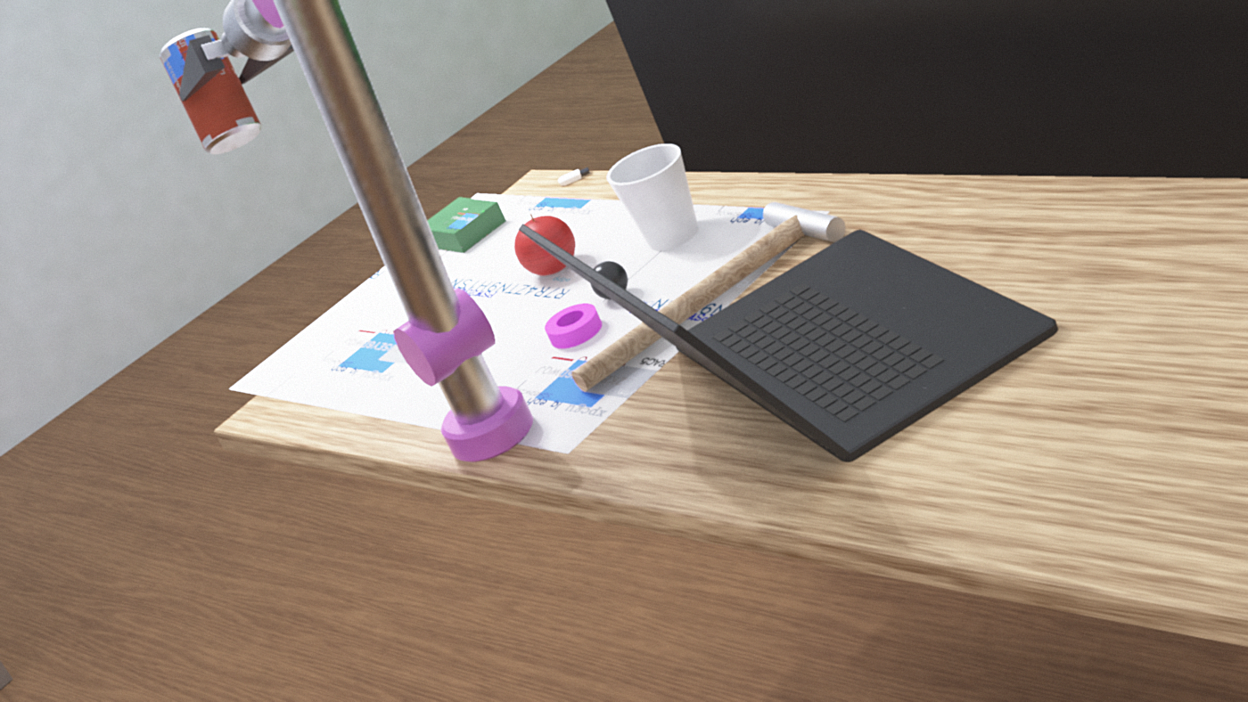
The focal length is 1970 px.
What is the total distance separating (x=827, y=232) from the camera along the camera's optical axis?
81.63 inches

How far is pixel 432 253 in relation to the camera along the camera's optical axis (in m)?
1.873

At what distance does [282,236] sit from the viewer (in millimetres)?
5128

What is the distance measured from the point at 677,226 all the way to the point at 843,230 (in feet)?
0.699

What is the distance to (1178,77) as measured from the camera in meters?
2.160

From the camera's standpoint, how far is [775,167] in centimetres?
266.1

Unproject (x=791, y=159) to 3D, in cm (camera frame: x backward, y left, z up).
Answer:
(-263.2, -22.4, 25.7)

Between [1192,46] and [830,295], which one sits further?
[1192,46]

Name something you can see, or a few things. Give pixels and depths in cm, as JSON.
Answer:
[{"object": "box", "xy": [465, 224], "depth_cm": 243.5}, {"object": "laptop", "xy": [848, 338], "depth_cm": 187.4}]

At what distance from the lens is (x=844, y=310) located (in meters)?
1.925

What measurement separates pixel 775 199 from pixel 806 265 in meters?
0.212

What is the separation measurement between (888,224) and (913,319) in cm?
23.5

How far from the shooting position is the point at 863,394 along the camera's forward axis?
1.779 metres

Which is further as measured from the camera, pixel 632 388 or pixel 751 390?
pixel 632 388

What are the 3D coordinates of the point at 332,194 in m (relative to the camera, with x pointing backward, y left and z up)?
(-5.209, 0.773, 0.414)

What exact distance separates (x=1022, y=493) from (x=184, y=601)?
2.498 meters

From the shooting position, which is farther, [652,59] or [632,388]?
[652,59]

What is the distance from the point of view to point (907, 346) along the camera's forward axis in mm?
1822
